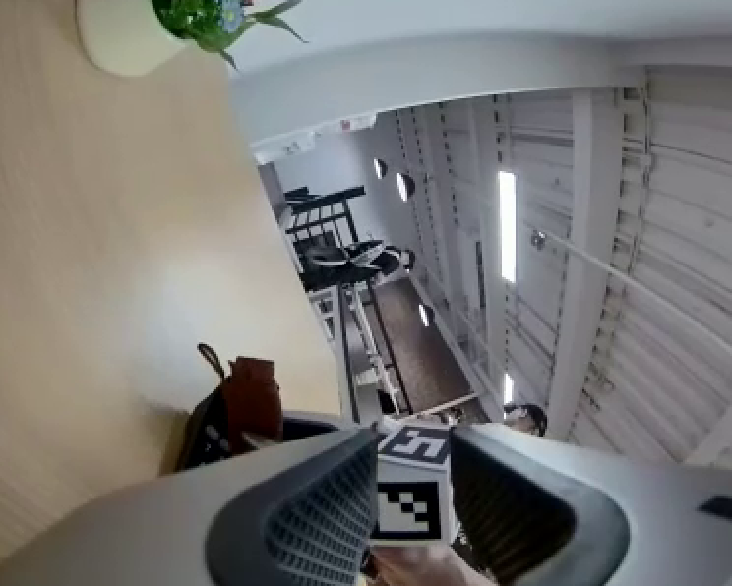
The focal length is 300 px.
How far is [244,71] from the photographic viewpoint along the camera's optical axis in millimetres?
879

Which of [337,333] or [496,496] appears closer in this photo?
[496,496]

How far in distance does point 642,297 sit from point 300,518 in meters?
2.93

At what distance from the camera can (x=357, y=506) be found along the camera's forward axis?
96mm

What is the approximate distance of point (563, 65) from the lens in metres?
1.06

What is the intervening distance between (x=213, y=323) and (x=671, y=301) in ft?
8.89

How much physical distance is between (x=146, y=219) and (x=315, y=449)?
31.4cm

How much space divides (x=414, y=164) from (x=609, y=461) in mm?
5119

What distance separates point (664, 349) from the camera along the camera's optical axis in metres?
1.70

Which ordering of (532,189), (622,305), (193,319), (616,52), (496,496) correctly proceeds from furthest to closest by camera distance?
(532,189), (622,305), (616,52), (193,319), (496,496)

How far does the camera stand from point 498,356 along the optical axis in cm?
446.1

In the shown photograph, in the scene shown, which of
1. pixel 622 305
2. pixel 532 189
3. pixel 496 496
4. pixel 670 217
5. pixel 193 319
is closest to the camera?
pixel 496 496

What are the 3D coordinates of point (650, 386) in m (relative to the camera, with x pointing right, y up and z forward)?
(2.573, -0.911, 1.925)

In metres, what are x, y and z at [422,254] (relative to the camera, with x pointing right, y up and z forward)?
(0.960, 0.664, 4.975)

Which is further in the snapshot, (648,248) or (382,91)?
(648,248)

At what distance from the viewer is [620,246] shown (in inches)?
76.00

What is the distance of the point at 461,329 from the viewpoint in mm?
4707

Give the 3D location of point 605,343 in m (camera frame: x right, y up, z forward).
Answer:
(2.468, -0.557, 2.474)

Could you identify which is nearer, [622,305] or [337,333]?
[337,333]

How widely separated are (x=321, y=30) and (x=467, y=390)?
4.89 meters

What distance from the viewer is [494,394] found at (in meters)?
4.41

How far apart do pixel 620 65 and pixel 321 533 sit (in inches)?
84.68

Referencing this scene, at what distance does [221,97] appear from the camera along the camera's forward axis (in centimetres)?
55.3
